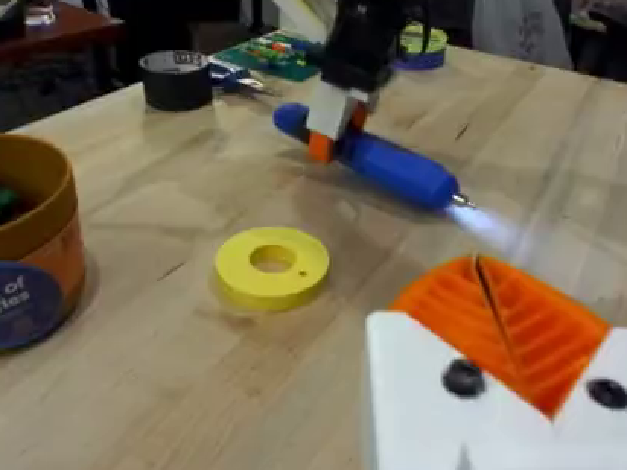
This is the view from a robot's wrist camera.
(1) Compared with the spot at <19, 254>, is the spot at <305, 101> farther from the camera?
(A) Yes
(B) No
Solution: (A) Yes
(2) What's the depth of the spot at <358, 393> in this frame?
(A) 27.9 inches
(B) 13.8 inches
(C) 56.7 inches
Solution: (B) 13.8 inches
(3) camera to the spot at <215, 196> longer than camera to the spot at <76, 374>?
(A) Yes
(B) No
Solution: (A) Yes
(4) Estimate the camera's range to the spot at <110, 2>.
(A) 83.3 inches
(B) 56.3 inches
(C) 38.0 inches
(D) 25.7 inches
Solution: (A) 83.3 inches
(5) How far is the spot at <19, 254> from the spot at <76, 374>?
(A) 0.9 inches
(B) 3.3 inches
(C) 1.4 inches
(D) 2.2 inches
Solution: (B) 3.3 inches
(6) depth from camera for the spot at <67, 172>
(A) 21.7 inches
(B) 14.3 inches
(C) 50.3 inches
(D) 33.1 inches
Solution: (B) 14.3 inches
